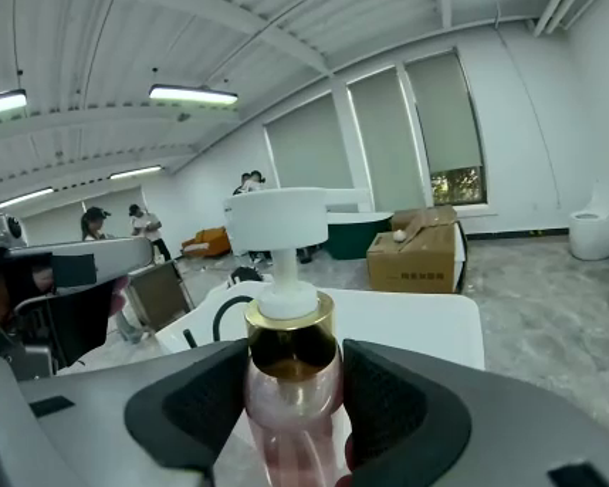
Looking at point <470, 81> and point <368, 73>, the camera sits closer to point <470, 81>.
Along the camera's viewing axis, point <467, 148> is 2.20 m out.
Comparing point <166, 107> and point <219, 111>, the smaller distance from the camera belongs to point <166, 107>.
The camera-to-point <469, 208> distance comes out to 2.39 m.
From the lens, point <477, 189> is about 2.33 m away.
